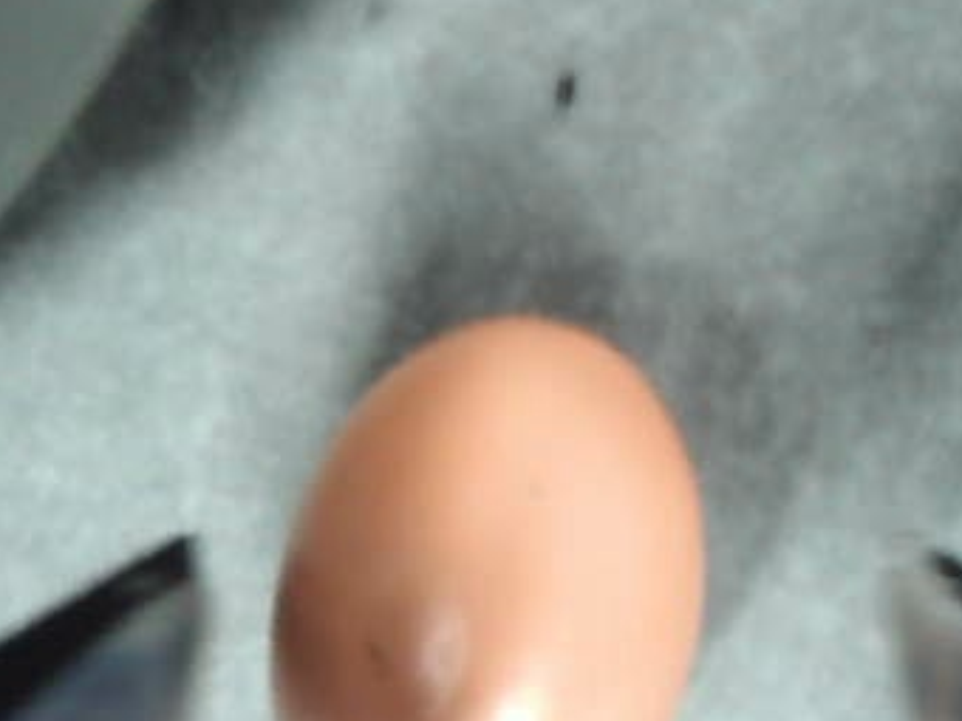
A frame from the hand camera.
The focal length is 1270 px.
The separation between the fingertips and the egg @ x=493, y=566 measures 0.6 in.
